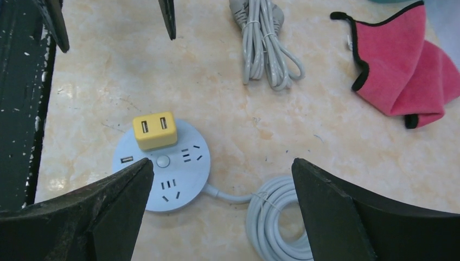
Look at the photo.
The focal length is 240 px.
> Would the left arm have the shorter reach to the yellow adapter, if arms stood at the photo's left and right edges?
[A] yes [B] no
A
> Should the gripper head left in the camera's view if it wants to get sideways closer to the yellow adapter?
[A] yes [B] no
A
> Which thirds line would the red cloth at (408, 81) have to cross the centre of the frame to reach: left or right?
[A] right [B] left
B
